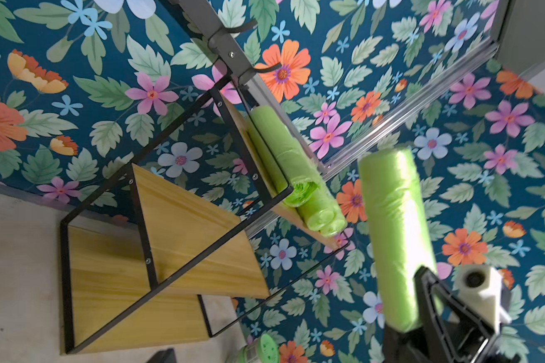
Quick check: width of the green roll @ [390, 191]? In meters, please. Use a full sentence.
The real width of the green roll @ [390, 191] is roughly 0.044 m.
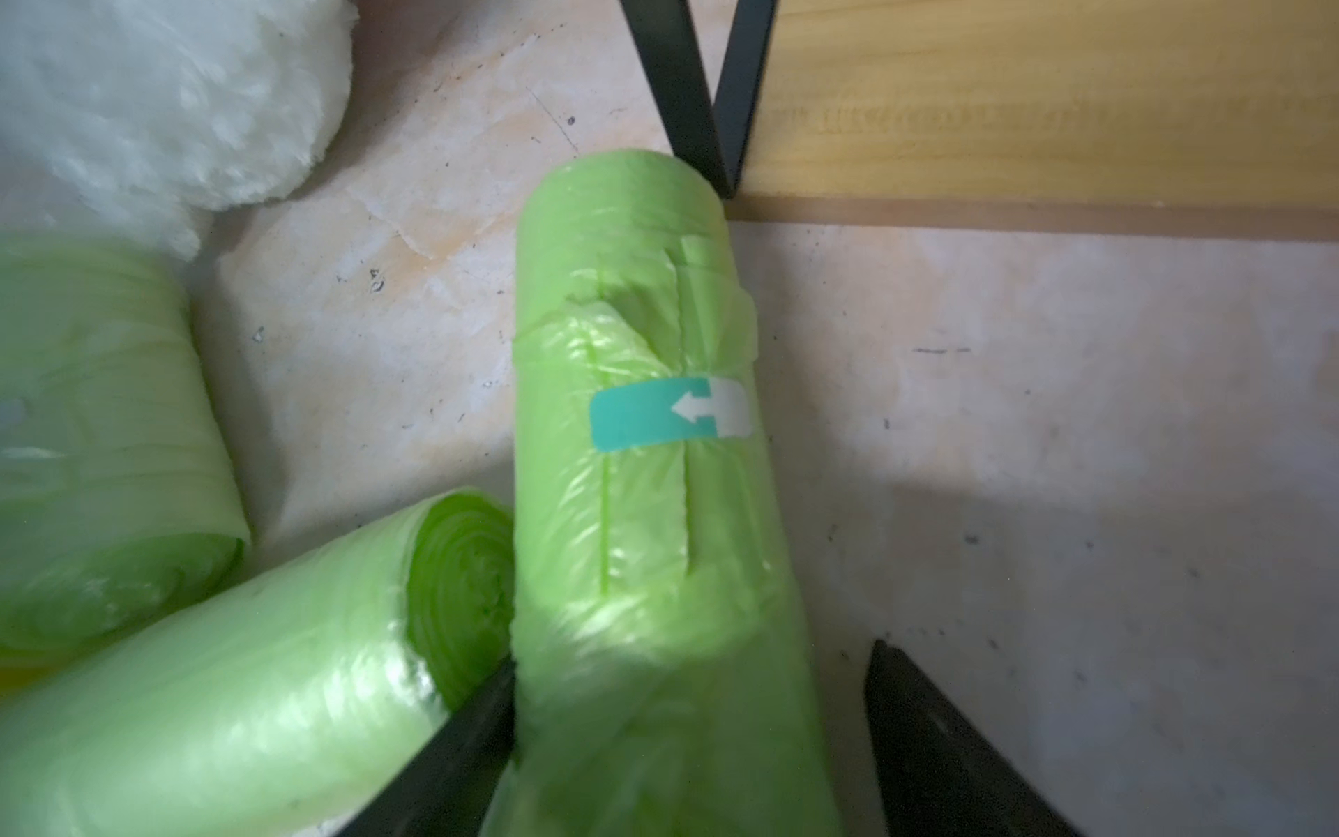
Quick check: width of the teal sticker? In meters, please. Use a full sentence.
The real width of the teal sticker is roughly 0.010 m.
